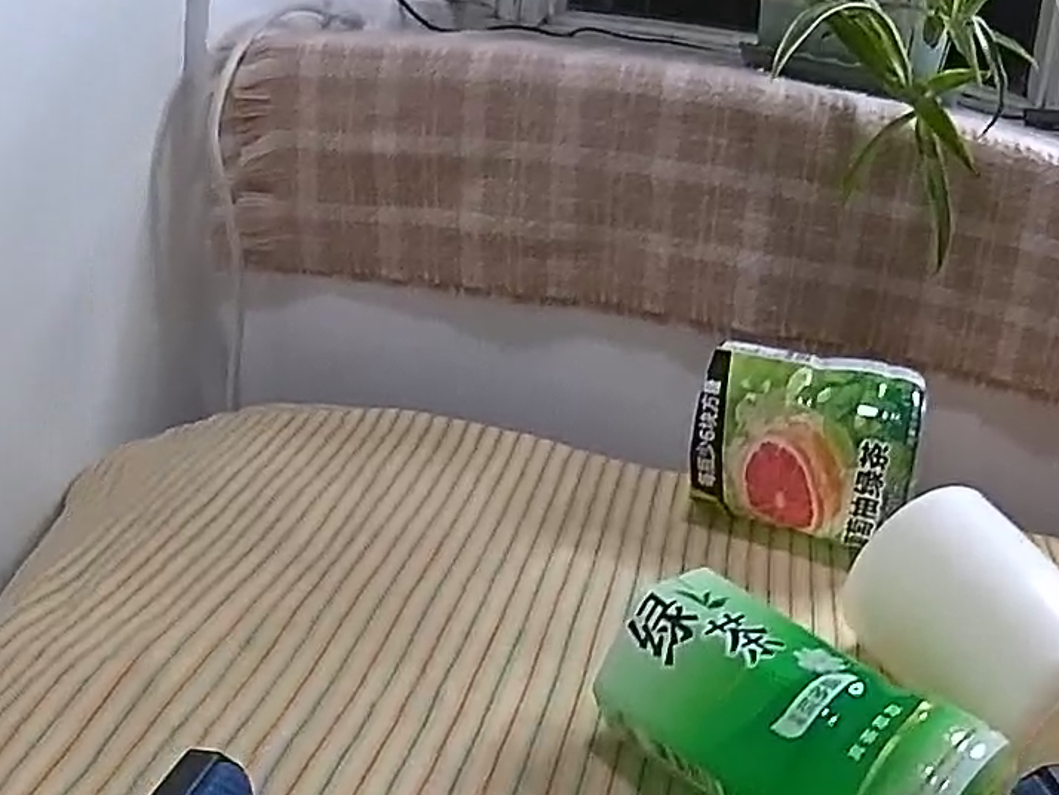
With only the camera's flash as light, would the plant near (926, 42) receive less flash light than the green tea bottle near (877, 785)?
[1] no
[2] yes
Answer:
[2]
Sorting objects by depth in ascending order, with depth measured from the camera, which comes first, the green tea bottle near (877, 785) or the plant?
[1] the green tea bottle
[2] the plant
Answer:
[1]
